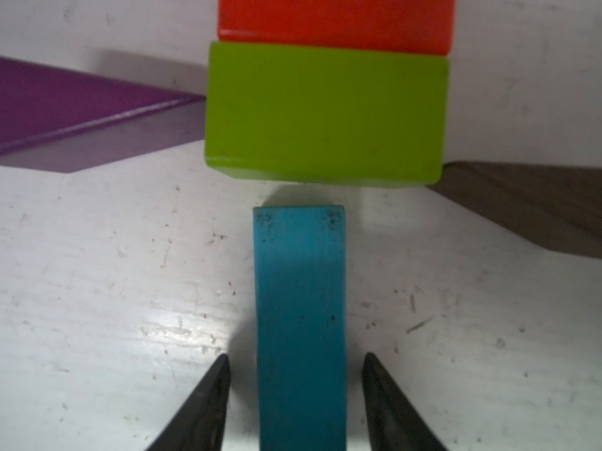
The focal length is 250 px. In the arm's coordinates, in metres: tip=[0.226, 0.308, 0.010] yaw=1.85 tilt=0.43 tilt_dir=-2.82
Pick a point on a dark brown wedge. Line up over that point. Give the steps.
Dark brown wedge: at (562, 211)
Spot straight below the gripper: (298, 367)
Offset right in the picture ~ 0.070 m
Offset up in the picture ~ 0.055 m
Picture right, in the arm's axes = (cos(yaw), sin(yaw)) = (cos(1.85), sin(1.85)) = (-0.276, 0.961)
Picture up, in the arm's axes = (-sin(yaw), cos(yaw)) = (-0.961, -0.276)
Move = offset right * picture right + offset up * picture up = 0.070 * (-0.276, 0.961) + 0.055 * (-0.961, -0.276) = (-0.072, 0.052) m
Target = tip + move = (0.226, 0.308) + (-0.072, 0.052) = (0.154, 0.360) m
Distance to move = sqrt((-0.072)**2 + 0.052**2) = 0.089 m
Lined up before the move (within 0.02 m)? 0.089 >= 0.02, so no
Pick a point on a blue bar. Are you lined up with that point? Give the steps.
Blue bar: at (301, 311)
Spot straight below the gripper: (298, 367)
Offset right in the picture ~ 0.001 m
Offset up in the picture ~ 0.025 m
Picture right, in the arm's axes = (cos(yaw), sin(yaw)) = (cos(1.85), sin(1.85)) = (-0.276, 0.961)
Picture up, in the arm's axes = (-sin(yaw), cos(yaw)) = (-0.961, -0.276)
Move = offset right * picture right + offset up * picture up = 0.001 * (-0.276, 0.961) + 0.025 * (-0.961, -0.276) = (-0.024, -0.006) m
Target = tip + move = (0.226, 0.308) + (-0.024, -0.006) = (0.202, 0.302) m
Distance to move = sqrt((-0.024)**2 + (-0.006)**2) = 0.025 m
Lined up (within 0.02 m)? 0.025 >= 0.02, so no
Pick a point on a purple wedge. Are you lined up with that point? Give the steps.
Purple wedge: at (66, 113)
Spot straight below the gripper: (298, 367)
Offset right in the picture ~ -0.060 m
Offset up in the picture ~ 0.078 m
Picture right, in the arm's axes = (cos(yaw), sin(yaw)) = (cos(1.85), sin(1.85)) = (-0.276, 0.961)
Picture up, in the arm's axes = (-sin(yaw), cos(yaw)) = (-0.961, -0.276)
Move = offset right * picture right + offset up * picture up = -0.060 * (-0.276, 0.961) + 0.078 * (-0.961, -0.276) = (-0.058, -0.079) m
Target = tip + move = (0.226, 0.308) + (-0.058, -0.079) = (0.168, 0.229) m
Distance to move = sqrt((-0.058)**2 + (-0.079)**2) = 0.098 m
Lined up (within 0.02 m)? 0.098 >= 0.02, so no
